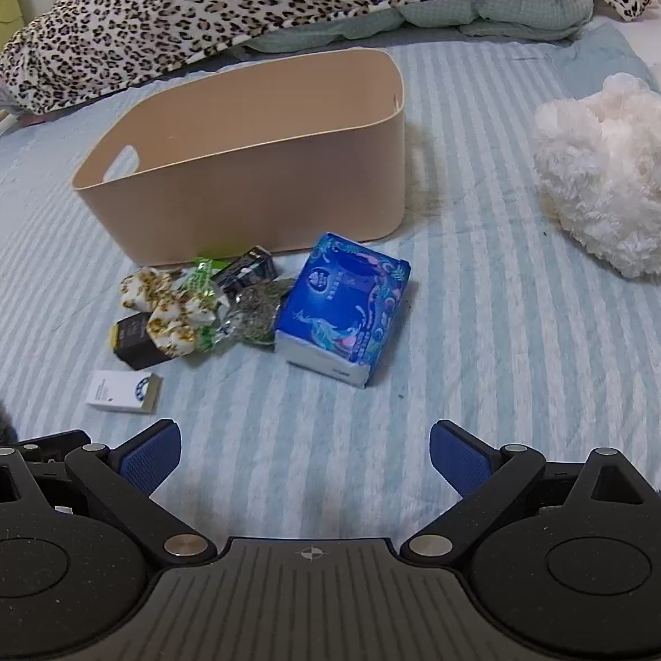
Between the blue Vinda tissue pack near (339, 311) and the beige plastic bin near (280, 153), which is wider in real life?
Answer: The beige plastic bin.
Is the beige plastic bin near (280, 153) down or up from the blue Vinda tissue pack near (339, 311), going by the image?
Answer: Up.
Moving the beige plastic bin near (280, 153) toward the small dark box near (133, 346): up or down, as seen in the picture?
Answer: Down.
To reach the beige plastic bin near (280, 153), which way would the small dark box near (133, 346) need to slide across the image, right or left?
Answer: Right.
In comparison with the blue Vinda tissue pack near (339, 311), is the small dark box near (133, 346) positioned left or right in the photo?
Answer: Left.
